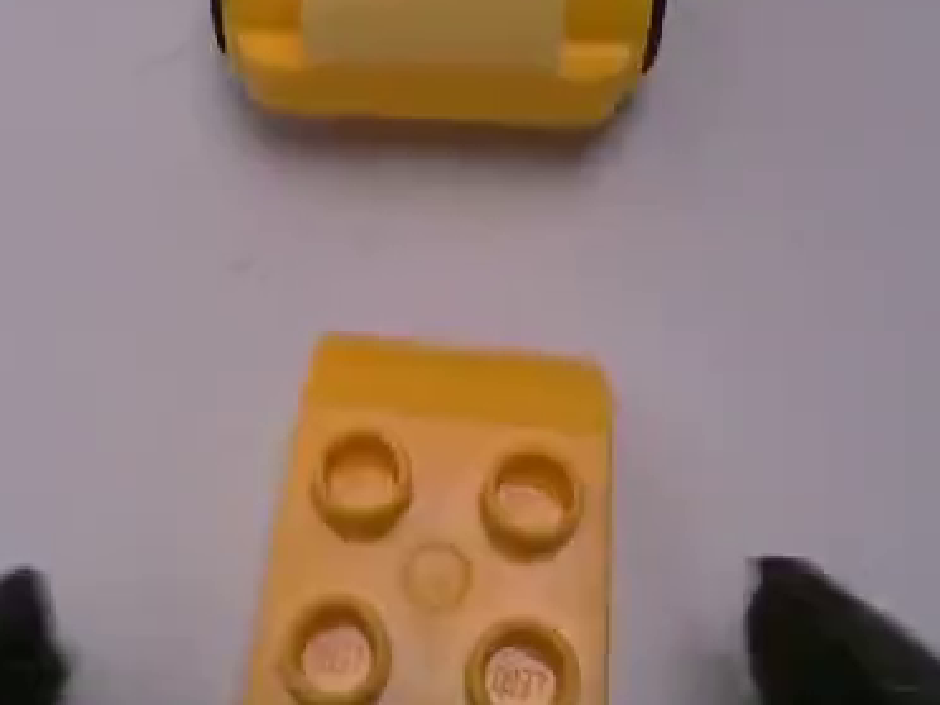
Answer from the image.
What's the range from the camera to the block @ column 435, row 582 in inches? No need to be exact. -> 3 inches
